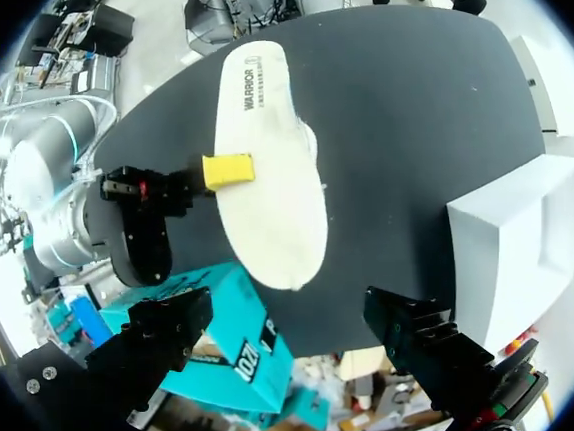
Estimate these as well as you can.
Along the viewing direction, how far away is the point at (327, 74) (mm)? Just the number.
275

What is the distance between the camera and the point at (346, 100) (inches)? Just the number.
11.1

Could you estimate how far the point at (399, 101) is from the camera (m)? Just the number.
0.263

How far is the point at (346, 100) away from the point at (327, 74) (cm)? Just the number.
5.4

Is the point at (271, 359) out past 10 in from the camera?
yes

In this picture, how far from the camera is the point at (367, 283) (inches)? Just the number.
13.6

